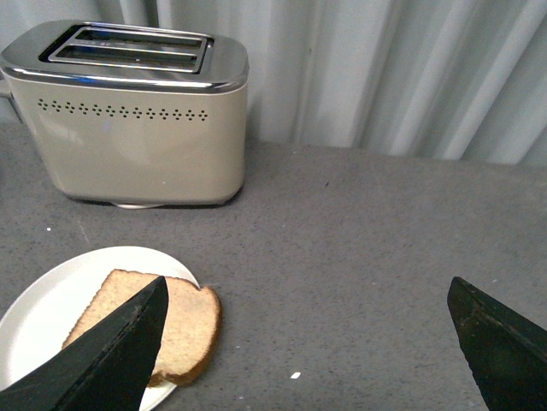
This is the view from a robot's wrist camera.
depth of the point at 414,176
Report lengths in centimeters. Answer in JSON. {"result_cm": 58.2}
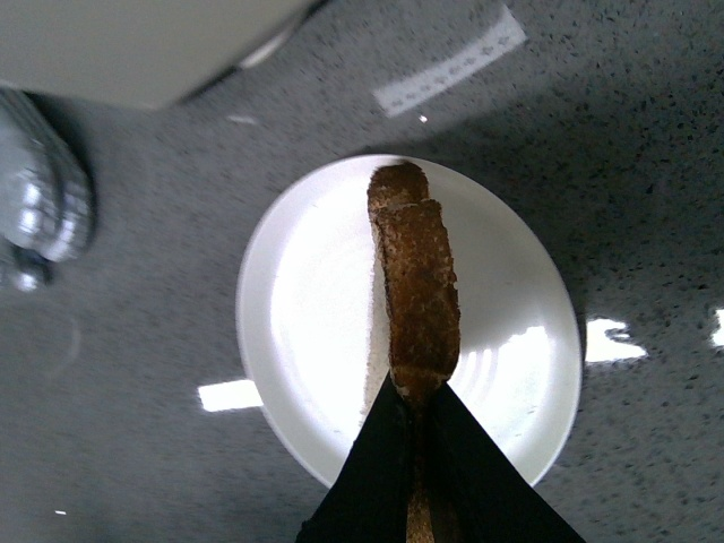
depth of the point at 640,239
Report lengths in centimeters. Answer in JSON. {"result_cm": 17.5}
